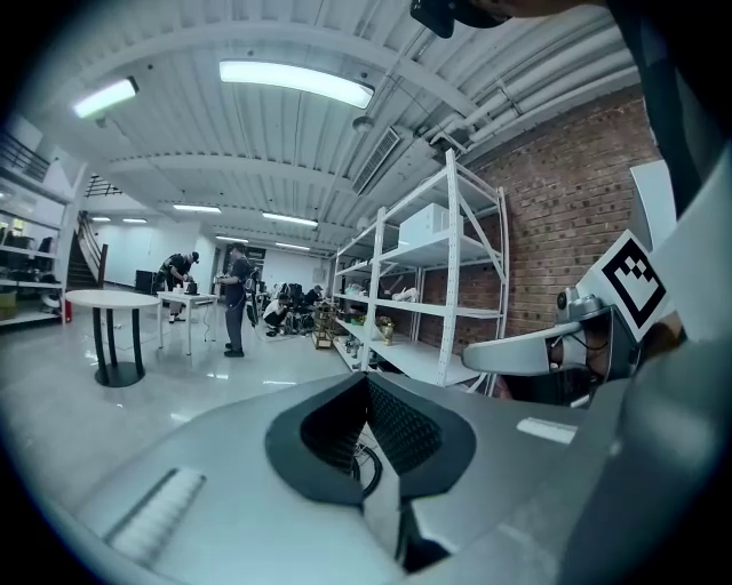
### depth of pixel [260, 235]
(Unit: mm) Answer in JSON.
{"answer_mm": 4867}

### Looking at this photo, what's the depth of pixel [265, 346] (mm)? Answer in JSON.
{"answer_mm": 2561}

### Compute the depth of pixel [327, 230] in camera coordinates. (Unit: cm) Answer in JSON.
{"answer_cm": 486.0}

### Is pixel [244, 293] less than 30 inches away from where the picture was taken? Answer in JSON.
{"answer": false}

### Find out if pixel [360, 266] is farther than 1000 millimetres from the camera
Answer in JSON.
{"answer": true}

